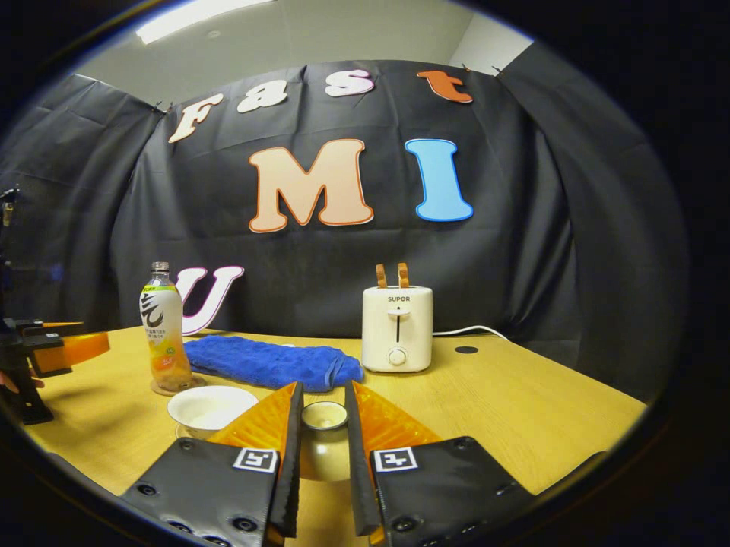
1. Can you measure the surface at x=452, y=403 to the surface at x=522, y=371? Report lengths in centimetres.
18.7 centimetres
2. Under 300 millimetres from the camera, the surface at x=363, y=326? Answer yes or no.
No
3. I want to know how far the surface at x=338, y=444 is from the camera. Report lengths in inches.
3.6 inches
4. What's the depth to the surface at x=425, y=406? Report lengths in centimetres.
28.0 centimetres
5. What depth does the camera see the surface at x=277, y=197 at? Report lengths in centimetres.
68.8 centimetres
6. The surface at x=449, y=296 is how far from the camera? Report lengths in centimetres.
65.1 centimetres
